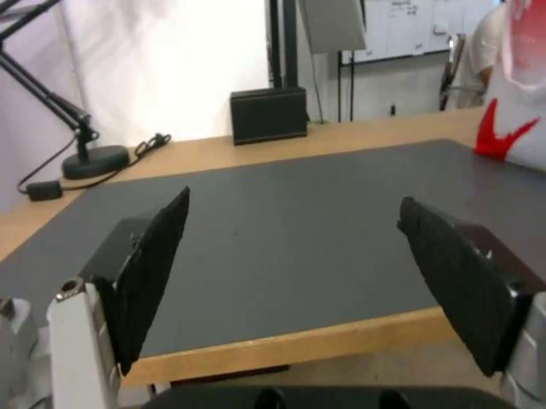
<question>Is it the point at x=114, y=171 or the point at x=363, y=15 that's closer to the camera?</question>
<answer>point at x=114, y=171</answer>
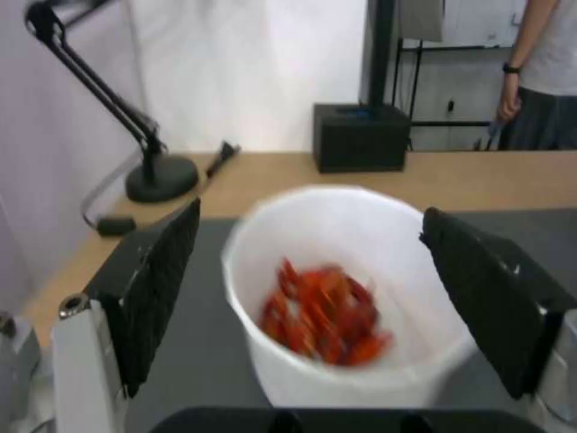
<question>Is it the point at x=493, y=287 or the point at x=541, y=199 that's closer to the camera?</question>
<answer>point at x=493, y=287</answer>
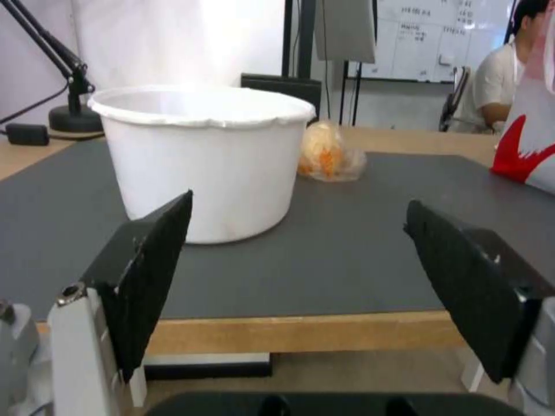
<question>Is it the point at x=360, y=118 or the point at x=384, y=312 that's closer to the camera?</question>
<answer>point at x=384, y=312</answer>
